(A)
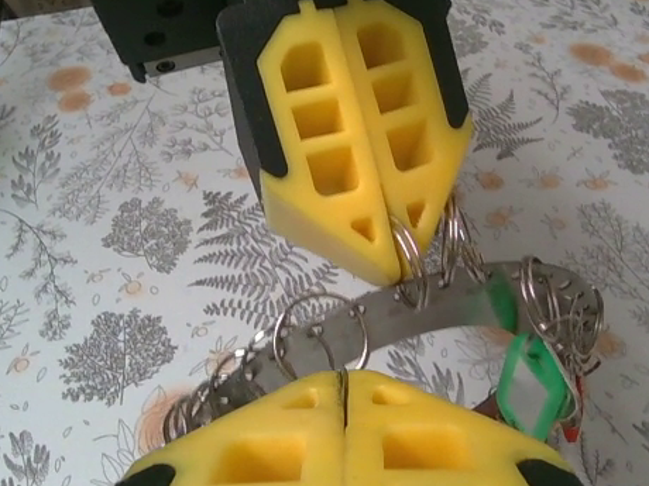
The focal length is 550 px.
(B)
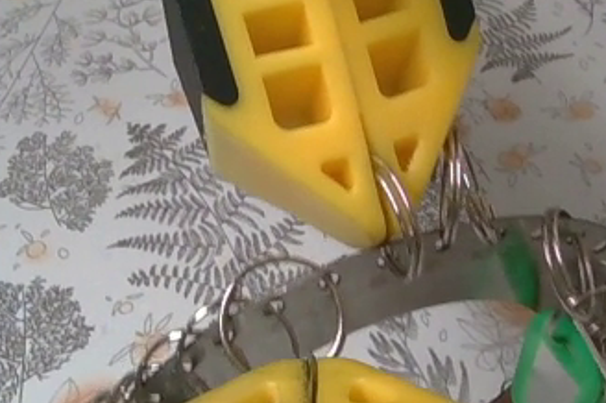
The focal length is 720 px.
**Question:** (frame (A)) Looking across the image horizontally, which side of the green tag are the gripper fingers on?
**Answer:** left

